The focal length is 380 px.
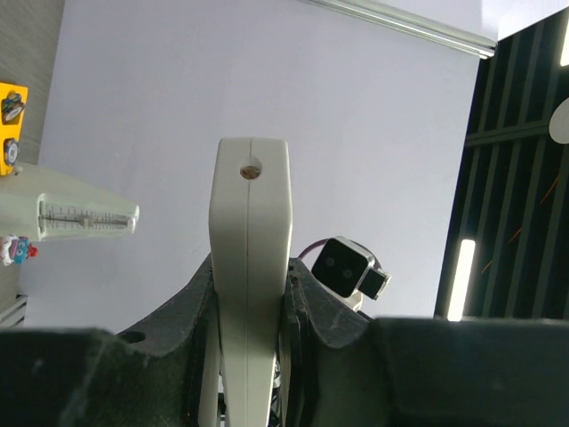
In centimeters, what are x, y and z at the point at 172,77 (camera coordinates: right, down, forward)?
(-22.9, -27.7, 77.2)

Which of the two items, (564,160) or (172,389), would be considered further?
(564,160)

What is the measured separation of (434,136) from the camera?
94.4cm

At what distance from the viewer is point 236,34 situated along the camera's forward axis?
802 mm

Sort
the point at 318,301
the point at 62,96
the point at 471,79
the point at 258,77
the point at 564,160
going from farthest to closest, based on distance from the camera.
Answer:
the point at 564,160, the point at 471,79, the point at 258,77, the point at 62,96, the point at 318,301

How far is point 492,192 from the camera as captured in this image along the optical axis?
2.450 metres

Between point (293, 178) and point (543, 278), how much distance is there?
1.915 m

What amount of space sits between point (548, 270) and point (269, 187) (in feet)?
8.183

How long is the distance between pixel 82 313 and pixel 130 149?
13.69 inches

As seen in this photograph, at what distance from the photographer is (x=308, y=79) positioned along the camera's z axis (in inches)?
33.48

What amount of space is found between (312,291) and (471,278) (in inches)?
104.85

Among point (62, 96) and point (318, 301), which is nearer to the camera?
point (318, 301)

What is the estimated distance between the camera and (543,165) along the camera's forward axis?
2262 mm

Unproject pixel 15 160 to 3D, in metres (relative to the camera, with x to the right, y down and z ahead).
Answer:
(-0.429, -0.084, 0.584)

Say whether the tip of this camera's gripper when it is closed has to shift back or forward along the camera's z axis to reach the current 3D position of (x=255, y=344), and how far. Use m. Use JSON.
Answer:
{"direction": "back", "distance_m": 0.025}

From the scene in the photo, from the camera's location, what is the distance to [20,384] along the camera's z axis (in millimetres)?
30

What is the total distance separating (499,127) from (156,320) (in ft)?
9.508

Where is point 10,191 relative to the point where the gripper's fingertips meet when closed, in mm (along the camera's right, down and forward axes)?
(-374, -49, 365)

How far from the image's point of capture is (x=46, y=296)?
734mm

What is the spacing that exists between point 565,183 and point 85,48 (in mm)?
2355

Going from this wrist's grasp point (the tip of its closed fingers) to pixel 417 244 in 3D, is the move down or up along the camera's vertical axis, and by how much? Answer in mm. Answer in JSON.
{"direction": "down", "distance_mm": 56}

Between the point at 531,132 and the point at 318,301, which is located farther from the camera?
the point at 531,132

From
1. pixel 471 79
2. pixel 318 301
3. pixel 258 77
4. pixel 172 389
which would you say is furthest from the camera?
pixel 471 79

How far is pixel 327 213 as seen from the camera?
884 millimetres

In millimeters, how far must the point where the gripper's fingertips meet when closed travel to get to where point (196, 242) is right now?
679

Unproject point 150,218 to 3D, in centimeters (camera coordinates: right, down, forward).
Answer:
(-27.6, 1.0, 77.5)

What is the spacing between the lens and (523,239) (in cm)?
226.0
